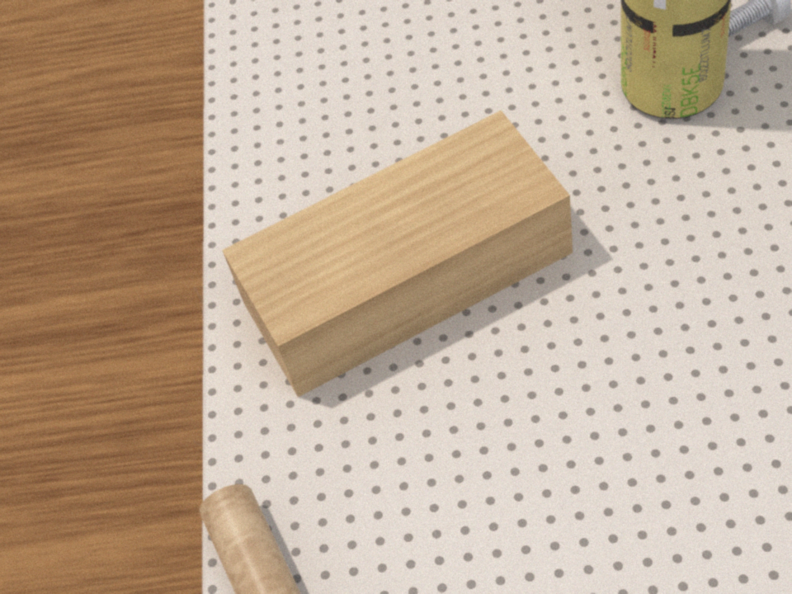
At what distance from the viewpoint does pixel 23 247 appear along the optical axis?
166.8 cm

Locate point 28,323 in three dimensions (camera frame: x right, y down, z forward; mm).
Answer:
(-426, 31, 1604)

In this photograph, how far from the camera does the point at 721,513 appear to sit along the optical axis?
59.2 cm

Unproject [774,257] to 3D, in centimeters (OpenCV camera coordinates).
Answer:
(18.0, -1.9, 66.0)

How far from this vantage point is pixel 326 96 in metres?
0.76

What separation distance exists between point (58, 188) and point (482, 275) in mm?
1163

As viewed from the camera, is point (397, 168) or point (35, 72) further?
point (35, 72)

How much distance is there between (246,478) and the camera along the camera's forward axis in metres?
0.63

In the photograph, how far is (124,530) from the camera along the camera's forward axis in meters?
1.44

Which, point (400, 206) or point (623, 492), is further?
point (400, 206)

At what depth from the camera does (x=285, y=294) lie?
63.0cm

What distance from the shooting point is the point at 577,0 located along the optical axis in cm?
77.1

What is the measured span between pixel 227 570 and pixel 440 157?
218mm

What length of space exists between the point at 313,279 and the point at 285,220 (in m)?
0.04

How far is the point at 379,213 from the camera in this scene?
648mm

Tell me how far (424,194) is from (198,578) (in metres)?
0.84

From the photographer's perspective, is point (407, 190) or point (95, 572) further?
point (95, 572)

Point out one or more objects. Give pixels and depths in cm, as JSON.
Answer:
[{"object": "block", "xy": [401, 251], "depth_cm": 63.5}]
